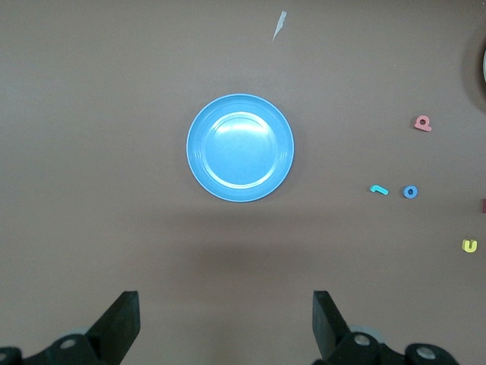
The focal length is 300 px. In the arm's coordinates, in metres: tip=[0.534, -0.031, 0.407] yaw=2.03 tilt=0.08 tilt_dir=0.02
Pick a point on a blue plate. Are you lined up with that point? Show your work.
Blue plate: at (240, 140)
Going straight down, the gripper lands at: (247, 184)
Offset right in the image ≈ -0.011 m
Offset up in the image ≈ 0.084 m
Image right, in the arm's axes = (cos(yaw), sin(yaw)) = (cos(2.03), sin(2.03)) = (-0.443, 0.896)
Image up, in the arm's axes = (-sin(yaw), cos(yaw)) = (-0.896, -0.443)
Move = offset right * image right + offset up * image up = -0.011 * (-0.443, 0.896) + 0.084 * (-0.896, -0.443) = (-0.070, -0.047) m
Goal = tip + move = (0.534, -0.031) + (-0.070, -0.047) = (0.464, -0.078) m
Distance to move = sqrt((-0.070)^2 + (-0.047)^2) = 0.084 m
Lined up (within 0.02 m)? 0.084 >= 0.02, so no
